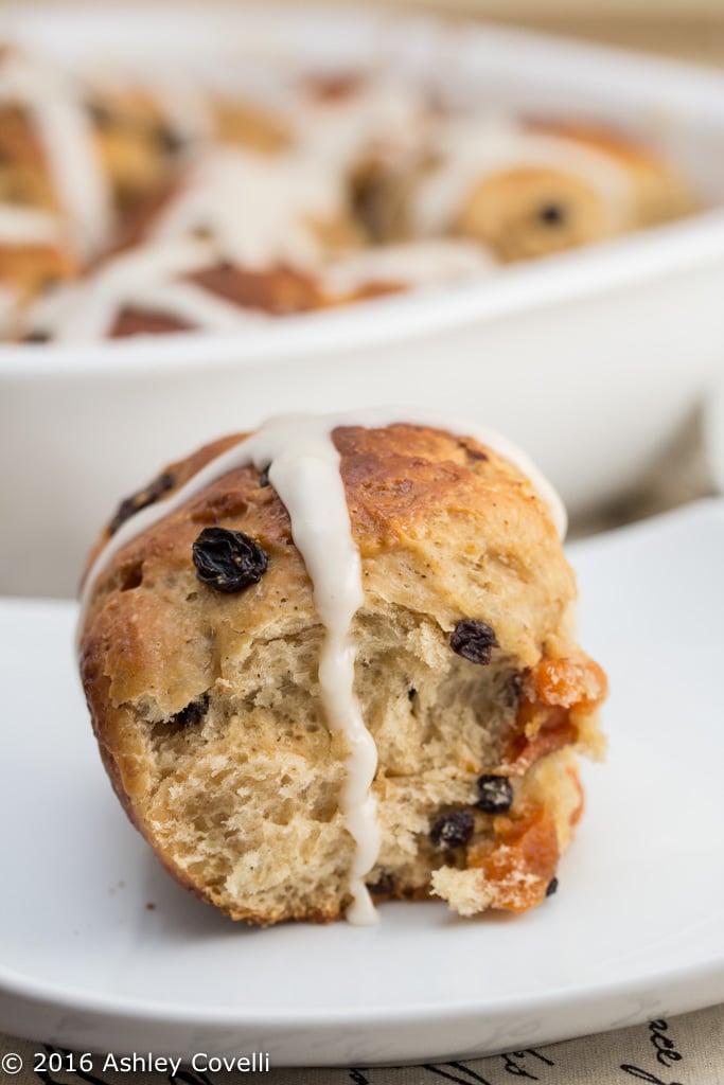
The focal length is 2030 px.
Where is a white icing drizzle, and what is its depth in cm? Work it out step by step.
Pixel: (329, 577)
Endpoints: (307, 416), (364, 924)
Apparent size = sqrt((364 - 307)**2 + (924 - 416)**2) = 511 px
Physical size ~ 6.3 cm
Distance = focal length * physical size / apparent size = 2030 * 6.3 / 511 = 25.0 cm
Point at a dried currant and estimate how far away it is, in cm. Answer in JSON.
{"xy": [228, 558], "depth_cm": 24.3}
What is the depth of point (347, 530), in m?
0.24
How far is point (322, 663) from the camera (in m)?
0.24
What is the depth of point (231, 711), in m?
0.25
